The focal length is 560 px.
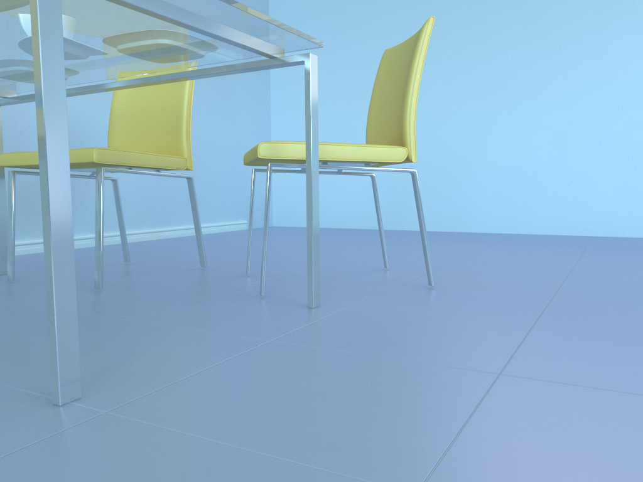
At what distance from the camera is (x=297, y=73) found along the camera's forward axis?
3.86 meters

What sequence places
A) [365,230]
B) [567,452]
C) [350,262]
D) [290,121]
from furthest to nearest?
[290,121], [365,230], [350,262], [567,452]

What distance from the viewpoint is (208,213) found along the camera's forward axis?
3.45 metres

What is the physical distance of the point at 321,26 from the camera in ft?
12.2

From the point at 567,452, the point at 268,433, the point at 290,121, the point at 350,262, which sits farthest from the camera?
the point at 290,121

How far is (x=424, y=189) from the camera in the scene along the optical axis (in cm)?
344

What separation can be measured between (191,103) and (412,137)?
2.56ft

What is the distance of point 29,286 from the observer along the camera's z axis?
1.57 metres

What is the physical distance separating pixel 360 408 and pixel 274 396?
116mm

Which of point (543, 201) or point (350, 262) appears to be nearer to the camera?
point (350, 262)

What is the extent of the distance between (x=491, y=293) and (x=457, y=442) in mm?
865

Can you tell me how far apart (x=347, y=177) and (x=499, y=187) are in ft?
3.29

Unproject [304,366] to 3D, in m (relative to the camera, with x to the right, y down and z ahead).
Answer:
(-0.03, 0.19, 0.83)

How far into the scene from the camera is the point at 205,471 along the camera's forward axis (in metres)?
0.52

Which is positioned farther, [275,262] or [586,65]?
[586,65]

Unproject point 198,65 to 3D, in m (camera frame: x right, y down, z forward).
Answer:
(-0.31, -0.44, 1.41)

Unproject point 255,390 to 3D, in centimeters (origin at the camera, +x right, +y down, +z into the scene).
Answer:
(-9, 20, 73)

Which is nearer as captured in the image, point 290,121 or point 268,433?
point 268,433

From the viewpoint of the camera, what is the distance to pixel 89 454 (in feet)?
1.84

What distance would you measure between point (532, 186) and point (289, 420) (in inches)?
110

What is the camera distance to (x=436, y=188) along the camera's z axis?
340cm

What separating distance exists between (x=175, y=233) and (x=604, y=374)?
8.90 feet

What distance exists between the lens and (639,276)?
1626 millimetres
